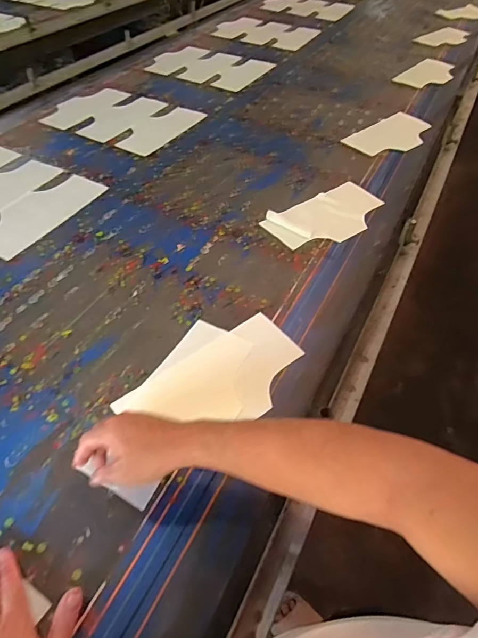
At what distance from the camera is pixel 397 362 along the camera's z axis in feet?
6.037

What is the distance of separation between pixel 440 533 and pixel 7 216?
0.975 m

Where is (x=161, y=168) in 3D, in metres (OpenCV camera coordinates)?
(-0.204, -0.394, 1.050)

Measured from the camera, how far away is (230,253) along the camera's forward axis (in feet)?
2.773

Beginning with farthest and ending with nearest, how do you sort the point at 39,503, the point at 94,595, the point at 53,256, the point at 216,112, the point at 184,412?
1. the point at 216,112
2. the point at 53,256
3. the point at 184,412
4. the point at 39,503
5. the point at 94,595

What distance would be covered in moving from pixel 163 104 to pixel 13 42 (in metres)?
0.918

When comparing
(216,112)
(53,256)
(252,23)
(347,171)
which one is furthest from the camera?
(252,23)

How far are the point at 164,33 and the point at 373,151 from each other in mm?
1217

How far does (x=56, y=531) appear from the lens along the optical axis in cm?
51.2

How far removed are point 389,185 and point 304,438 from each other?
0.807 meters

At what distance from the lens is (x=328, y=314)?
752mm

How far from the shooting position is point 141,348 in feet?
2.258

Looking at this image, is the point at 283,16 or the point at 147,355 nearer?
the point at 147,355

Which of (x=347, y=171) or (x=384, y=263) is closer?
(x=384, y=263)

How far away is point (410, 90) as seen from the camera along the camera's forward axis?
1419mm

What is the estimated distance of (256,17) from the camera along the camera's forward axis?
1889 millimetres

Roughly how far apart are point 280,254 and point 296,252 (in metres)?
0.034

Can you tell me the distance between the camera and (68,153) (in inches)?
42.39

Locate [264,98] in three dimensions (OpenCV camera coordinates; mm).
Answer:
(85, -729, 1329)

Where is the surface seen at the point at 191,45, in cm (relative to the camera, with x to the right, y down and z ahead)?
(-19.7, -113.2, 165.0)

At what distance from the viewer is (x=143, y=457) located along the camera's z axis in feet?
1.512

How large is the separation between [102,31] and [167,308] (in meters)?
1.848
